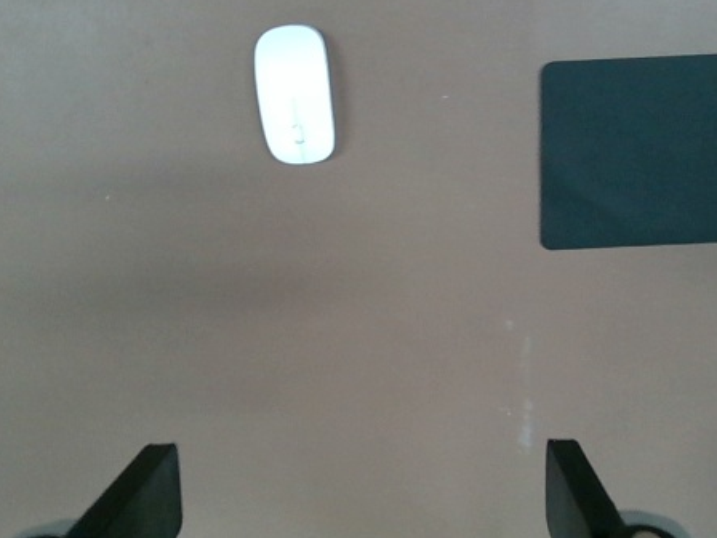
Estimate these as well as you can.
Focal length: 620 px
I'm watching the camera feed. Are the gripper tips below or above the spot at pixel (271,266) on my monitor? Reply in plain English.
The gripper tips appear below the spot at pixel (271,266) in the camera image.
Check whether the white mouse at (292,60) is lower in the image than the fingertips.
No.
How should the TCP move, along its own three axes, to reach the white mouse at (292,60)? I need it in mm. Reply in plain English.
You'd move 83 mm left, 161 mm up and 361 mm forward.
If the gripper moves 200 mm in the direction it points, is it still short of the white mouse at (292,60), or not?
Yes
